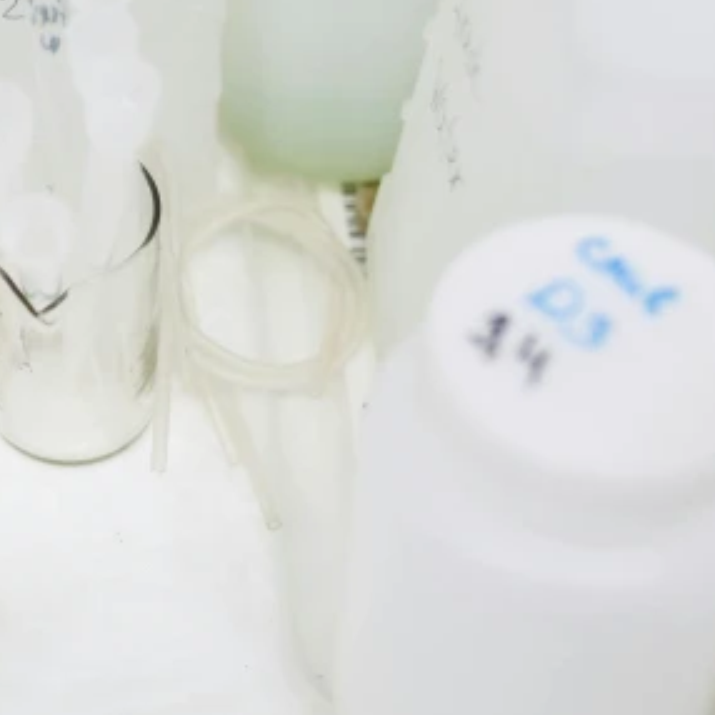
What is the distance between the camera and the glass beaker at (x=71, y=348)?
Estimated at 62.0 cm.

